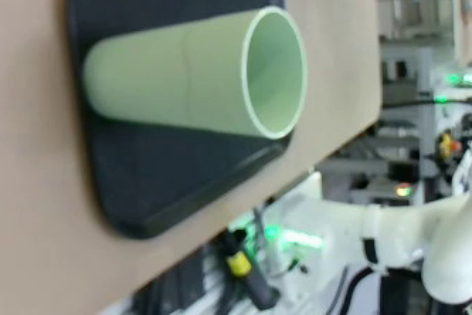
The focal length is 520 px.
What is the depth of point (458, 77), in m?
2.496
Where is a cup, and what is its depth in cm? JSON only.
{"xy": [226, 73], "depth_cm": 30.7}
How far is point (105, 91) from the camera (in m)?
0.373
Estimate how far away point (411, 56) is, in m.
2.189
